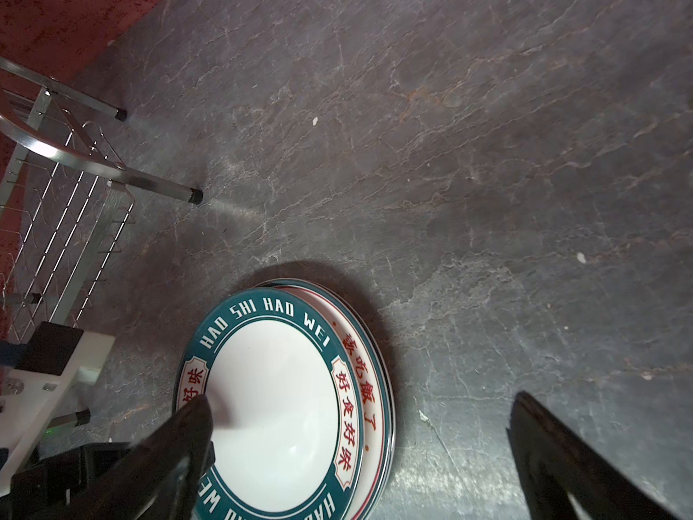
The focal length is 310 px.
Measured along the approach axis, the fingertips are short of the plate at (266, 360) by 11.8 centimeters.
Measured against the claw, the plate at (266, 360) lies left.
